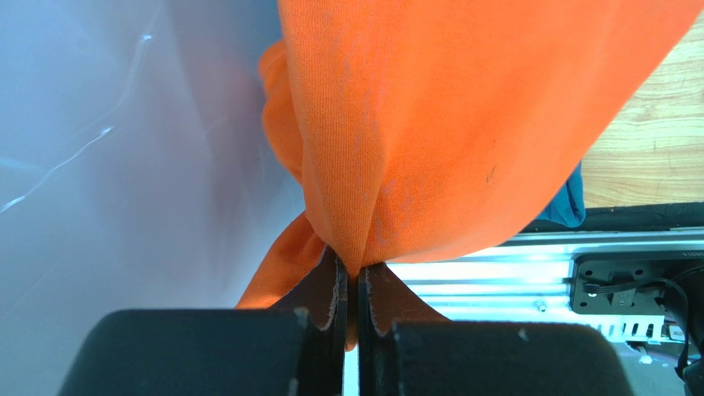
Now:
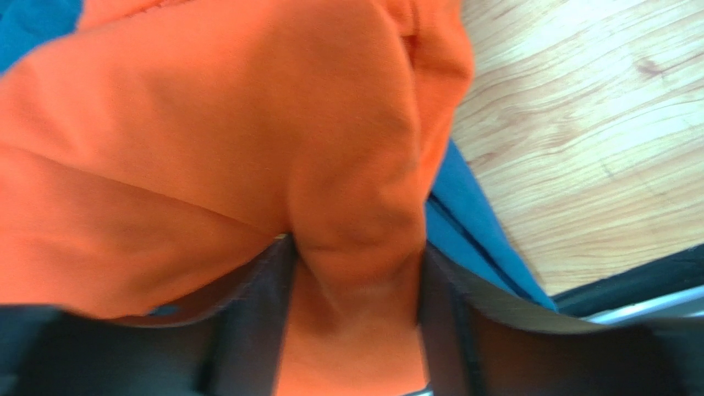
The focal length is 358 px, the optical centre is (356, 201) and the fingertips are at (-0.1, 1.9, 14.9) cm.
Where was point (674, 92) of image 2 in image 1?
out of view
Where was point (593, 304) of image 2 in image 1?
[595, 225]
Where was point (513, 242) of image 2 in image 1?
[583, 169]
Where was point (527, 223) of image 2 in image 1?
[596, 160]
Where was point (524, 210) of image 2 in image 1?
[599, 152]
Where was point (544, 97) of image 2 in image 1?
[647, 90]
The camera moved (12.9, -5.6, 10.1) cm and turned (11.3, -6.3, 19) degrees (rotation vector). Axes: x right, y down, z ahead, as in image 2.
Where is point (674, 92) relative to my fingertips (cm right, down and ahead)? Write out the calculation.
In image 1: out of view, so can't triangulate
Depth ≈ 14.1 cm
Right of the camera ≈ 12.7 cm
Down from the camera ≈ -4.4 cm
Offset = (right, down, depth) − fingertips = (12.7, -4.4, 14.1) − (-0.1, 1.9, 14.9) = (12.8, -6.3, -0.8) cm
Between the fingers? no
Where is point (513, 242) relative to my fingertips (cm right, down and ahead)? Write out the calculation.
In image 1: (583, 169)
Lens distortion: small
Without the rotation = (583, 169) rotated by (-11.3, 6.3, -19) degrees = (624, 155)
Parallax in x = 624 − 513 = 111 px
Pixels from centre = 624 − 356 = 268 px
Depth = (focal length × move right − pixels from centre × move ahead) ÷ parallax = (358 × 12.9 − 268 × 10.1) ÷ 111 = (4618.2 − 2706.8) ÷ 111 = 1911.4 ÷ 111 = 17.2 cm
Right of the camera = (x − centre x) × depth ÷ focal length = (513 − 356) × 17.2 ÷ 358 = 7.5 cm
Down from the camera = (y − centre y) × depth ÷ focal length = (242 − 201) × 17.2 ÷ 358 = 2.0 cm
Offset = (right, down, depth) − fingertips = (7.5, 2.0, 17.2) − (-0.1, 1.9, 14.9) = (7.6, 0.1, 2.3) cm
Between the fingers? no
